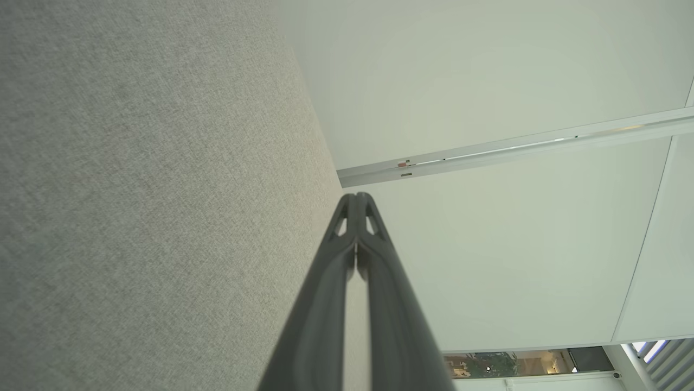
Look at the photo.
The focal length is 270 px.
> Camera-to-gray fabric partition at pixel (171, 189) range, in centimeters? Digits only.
16.9
